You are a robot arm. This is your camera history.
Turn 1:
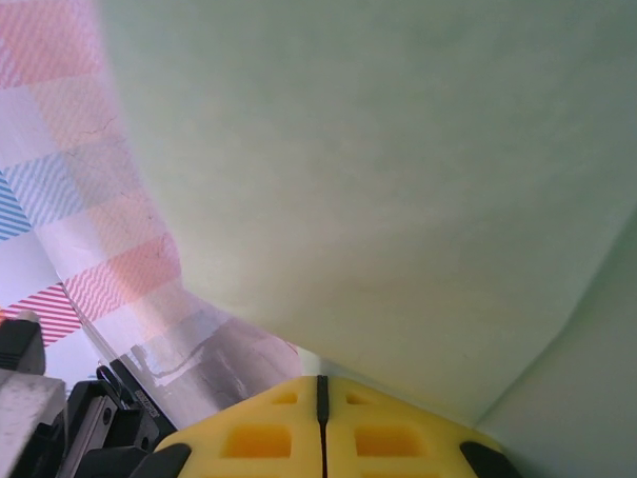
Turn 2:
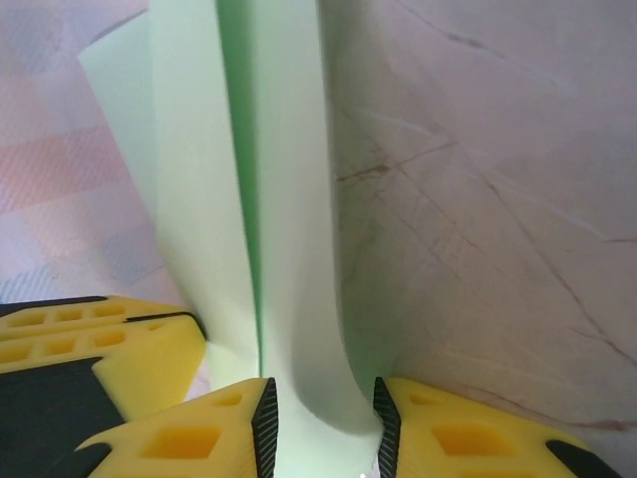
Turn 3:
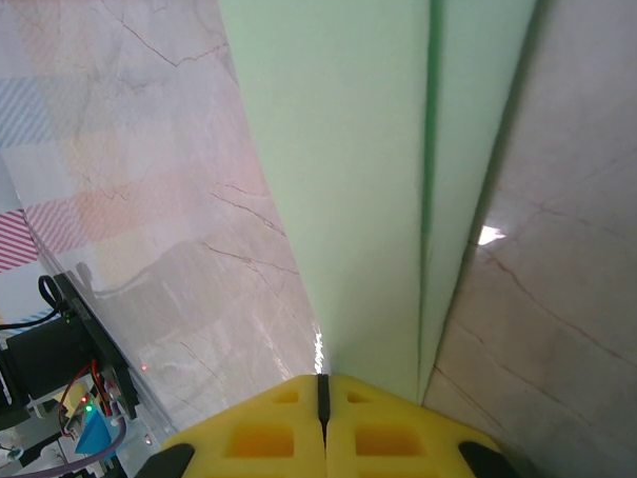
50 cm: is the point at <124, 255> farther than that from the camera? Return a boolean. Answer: False
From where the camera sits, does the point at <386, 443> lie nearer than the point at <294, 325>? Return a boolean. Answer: True
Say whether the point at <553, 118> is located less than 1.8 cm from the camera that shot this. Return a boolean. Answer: False
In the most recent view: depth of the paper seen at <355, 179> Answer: 7 cm.
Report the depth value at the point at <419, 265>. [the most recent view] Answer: 6 cm.
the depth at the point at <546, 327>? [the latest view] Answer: 5 cm.
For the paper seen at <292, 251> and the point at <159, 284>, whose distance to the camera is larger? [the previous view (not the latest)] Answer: The point at <159, 284>.
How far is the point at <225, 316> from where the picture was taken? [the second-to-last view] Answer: 13 cm.
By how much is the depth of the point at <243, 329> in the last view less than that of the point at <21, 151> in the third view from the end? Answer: 17 cm.
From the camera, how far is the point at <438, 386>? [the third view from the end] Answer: 7 cm.
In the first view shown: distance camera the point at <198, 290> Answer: 13 cm.
